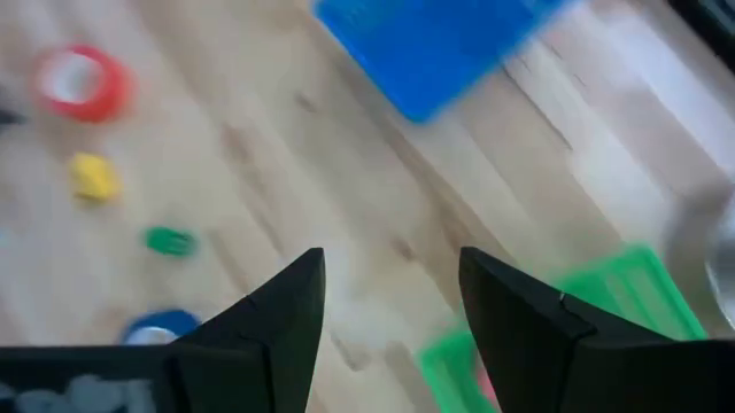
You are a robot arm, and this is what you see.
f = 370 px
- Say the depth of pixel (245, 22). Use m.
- Roughly 0.325 m.
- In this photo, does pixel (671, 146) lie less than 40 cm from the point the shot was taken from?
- yep
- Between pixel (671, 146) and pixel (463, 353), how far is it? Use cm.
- I get 22.3 cm.
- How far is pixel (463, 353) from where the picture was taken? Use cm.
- Roughly 27.7 cm from the viewpoint.
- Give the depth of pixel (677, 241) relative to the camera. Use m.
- It's about 0.274 m away.
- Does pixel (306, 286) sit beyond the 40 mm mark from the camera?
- yep
